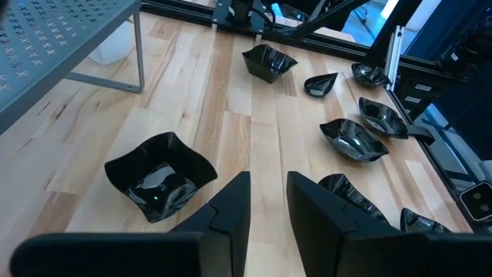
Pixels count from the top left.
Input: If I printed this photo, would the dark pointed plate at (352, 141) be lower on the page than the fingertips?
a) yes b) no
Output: b
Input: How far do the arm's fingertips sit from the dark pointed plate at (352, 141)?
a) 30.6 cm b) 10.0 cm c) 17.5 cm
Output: a
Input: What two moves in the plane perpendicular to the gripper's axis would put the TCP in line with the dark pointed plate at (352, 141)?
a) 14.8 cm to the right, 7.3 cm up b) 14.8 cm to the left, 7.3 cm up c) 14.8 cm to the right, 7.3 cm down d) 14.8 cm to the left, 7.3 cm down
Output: c
